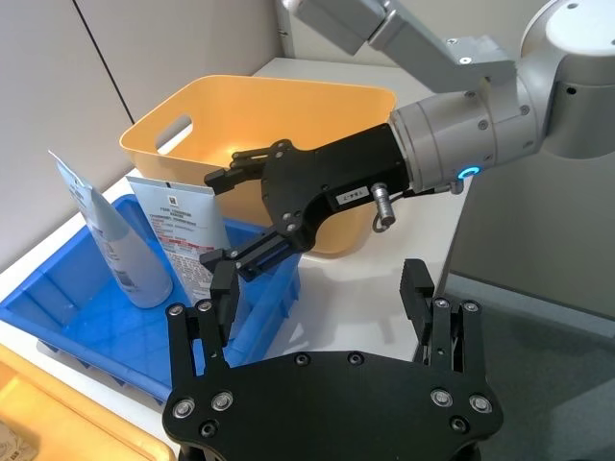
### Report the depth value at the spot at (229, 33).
I'd say 74.1cm.

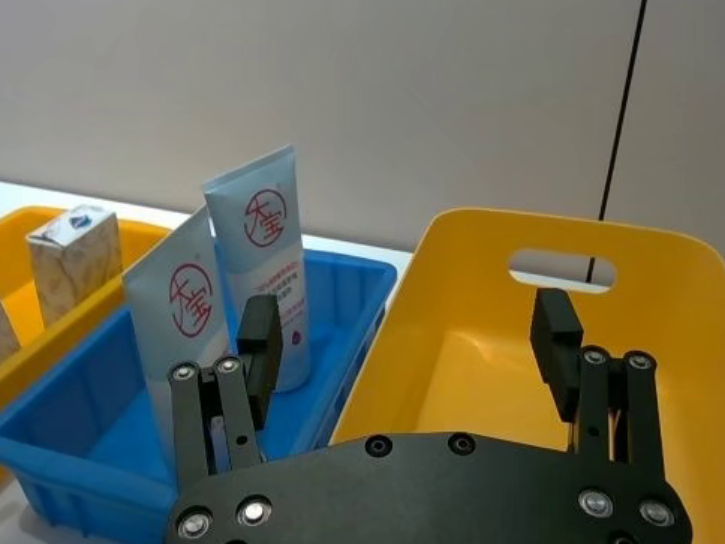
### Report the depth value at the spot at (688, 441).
I'd say 35.8cm.

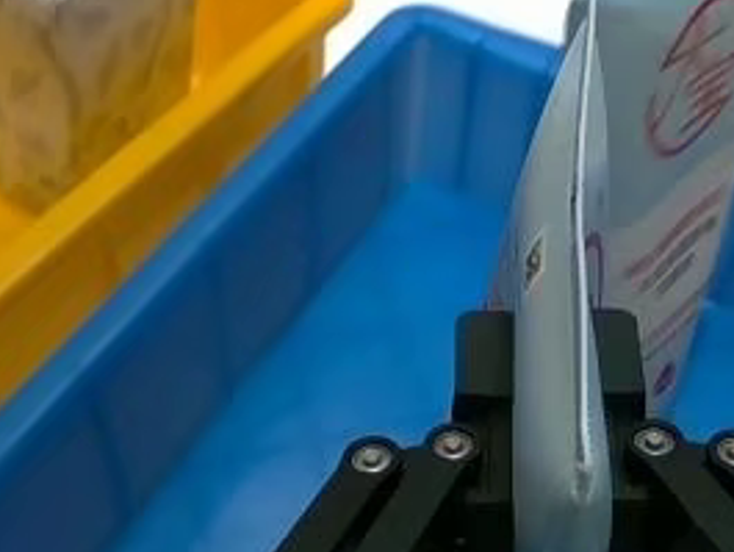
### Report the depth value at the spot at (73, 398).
I'd say 24.5cm.

